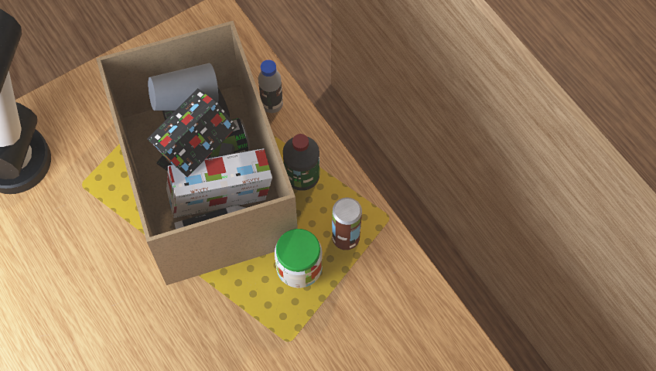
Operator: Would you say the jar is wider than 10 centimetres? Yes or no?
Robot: no
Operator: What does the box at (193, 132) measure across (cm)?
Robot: 13 centimetres
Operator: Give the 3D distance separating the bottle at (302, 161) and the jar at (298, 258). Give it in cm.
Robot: 19 centimetres
